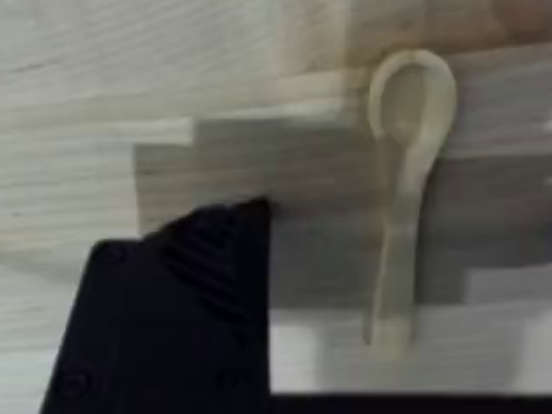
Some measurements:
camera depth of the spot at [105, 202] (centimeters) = 20.7
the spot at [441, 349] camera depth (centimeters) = 23.7
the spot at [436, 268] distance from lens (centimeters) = 22.0
